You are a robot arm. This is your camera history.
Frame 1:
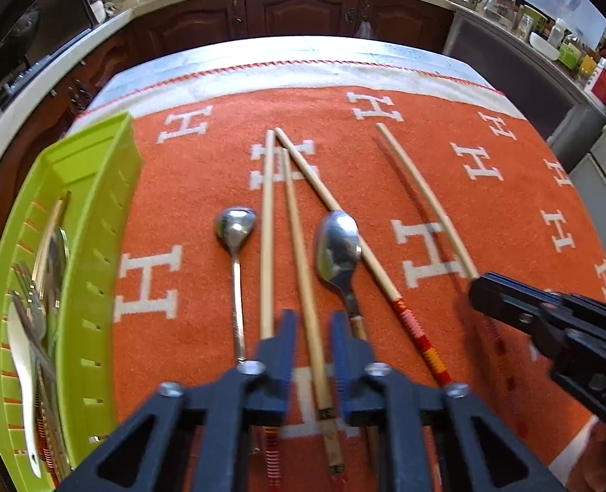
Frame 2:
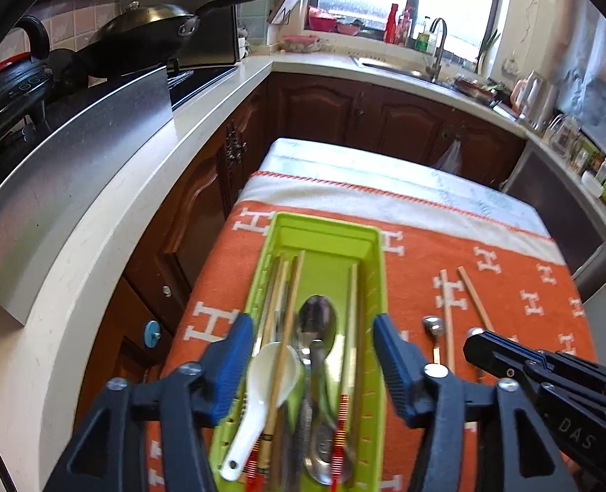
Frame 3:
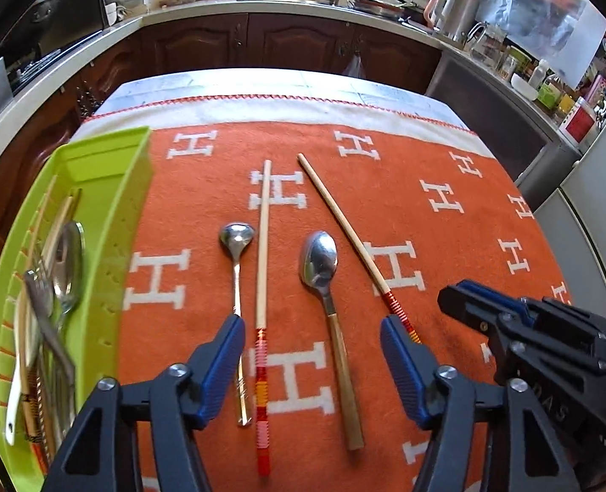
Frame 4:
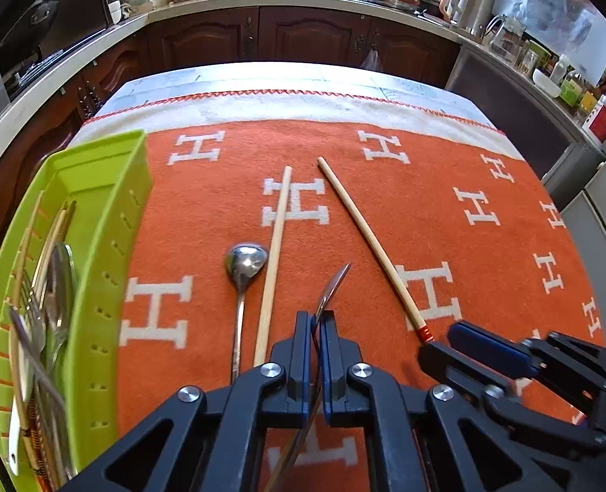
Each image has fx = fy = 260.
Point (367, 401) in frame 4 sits 6.9 centimetres from the camera.
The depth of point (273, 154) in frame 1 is 17.8 centimetres.
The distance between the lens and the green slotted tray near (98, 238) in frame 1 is 11.4 centimetres.
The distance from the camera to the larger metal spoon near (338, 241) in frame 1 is 13.5 centimetres.
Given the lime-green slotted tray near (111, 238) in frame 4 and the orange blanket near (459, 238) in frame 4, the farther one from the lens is the orange blanket.
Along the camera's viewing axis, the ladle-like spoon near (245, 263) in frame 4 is 14.9 centimetres out.
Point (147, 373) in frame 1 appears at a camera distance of 10.9 centimetres.
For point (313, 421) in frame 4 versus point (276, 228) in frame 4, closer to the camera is point (313, 421) in frame 4.
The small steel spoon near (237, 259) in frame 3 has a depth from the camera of 17.0 centimetres.
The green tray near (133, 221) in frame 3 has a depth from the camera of 16.5 centimetres.
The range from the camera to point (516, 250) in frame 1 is 14.9 centimetres.
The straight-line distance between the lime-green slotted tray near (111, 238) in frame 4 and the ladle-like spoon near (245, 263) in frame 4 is 8.2 centimetres.
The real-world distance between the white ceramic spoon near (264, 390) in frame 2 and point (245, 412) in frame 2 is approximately 2.5 centimetres.
